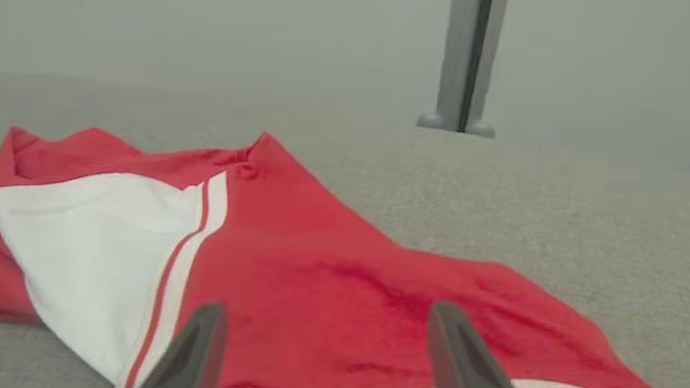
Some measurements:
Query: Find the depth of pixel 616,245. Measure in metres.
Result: Pixel 616,245 sits about 0.290 metres away.
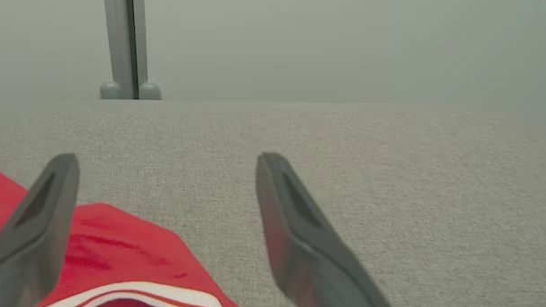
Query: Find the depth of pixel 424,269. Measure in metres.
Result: Pixel 424,269 sits about 0.298 metres away.
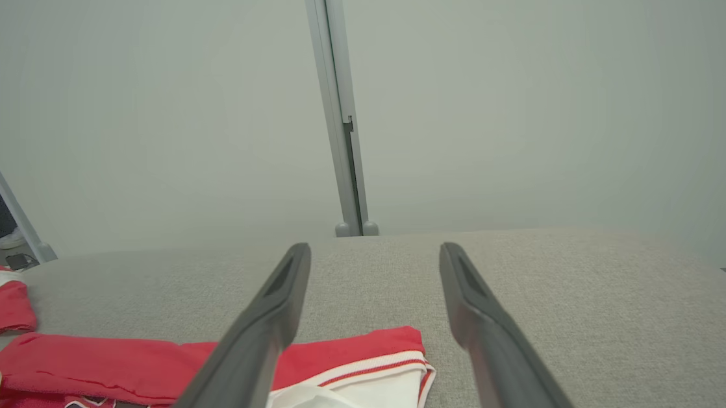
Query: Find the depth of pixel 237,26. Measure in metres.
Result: Pixel 237,26 sits about 0.685 metres away.
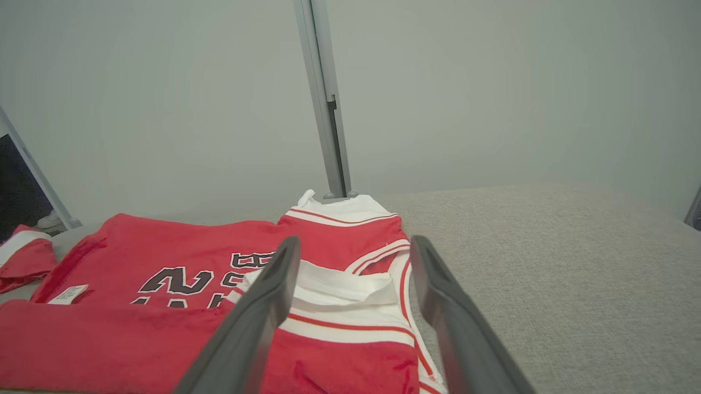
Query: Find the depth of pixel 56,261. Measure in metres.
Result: Pixel 56,261 sits about 0.355 metres away.
